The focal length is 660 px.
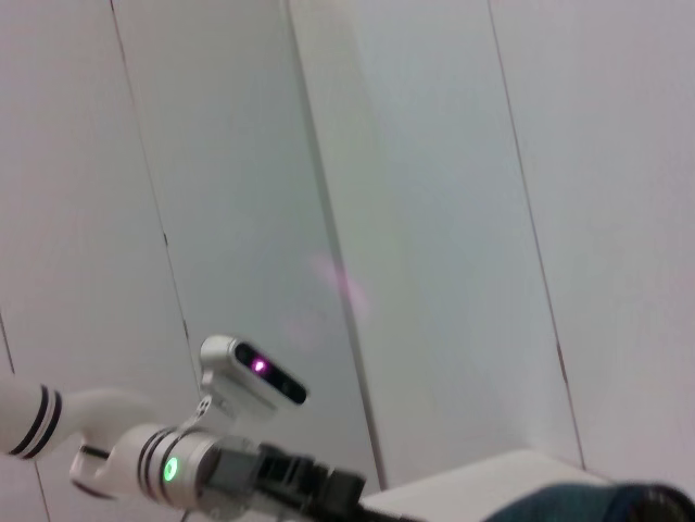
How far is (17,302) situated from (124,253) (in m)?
0.243

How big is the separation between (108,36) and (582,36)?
1149 millimetres

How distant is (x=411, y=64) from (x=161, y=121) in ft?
2.444

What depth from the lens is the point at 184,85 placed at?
146.5 cm

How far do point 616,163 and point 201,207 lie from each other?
42.00 inches

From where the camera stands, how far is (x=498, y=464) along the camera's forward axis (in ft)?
2.837

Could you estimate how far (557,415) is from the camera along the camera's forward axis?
2.609ft

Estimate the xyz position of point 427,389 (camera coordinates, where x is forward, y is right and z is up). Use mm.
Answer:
(1166, 128, -225)

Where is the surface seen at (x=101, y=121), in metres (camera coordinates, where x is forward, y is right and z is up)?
(1.442, -0.551, 0.308)

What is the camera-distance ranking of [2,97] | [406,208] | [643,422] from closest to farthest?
[643,422], [406,208], [2,97]

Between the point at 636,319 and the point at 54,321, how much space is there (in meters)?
1.238

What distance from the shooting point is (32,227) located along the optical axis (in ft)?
4.691

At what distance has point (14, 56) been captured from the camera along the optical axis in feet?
4.603

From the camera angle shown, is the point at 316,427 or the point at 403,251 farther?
the point at 316,427

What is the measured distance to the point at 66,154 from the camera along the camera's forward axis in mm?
1435

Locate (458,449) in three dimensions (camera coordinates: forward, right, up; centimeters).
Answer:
(109.9, 17.3, -31.1)

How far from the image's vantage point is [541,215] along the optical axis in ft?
2.359

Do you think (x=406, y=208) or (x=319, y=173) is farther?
(x=319, y=173)

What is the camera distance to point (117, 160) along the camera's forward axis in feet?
4.768

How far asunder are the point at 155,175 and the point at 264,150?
9.69 inches

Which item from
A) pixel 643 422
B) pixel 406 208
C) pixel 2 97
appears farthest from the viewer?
pixel 2 97

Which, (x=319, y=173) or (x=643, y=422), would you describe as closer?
(x=643, y=422)

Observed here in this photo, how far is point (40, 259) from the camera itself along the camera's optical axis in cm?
143.7
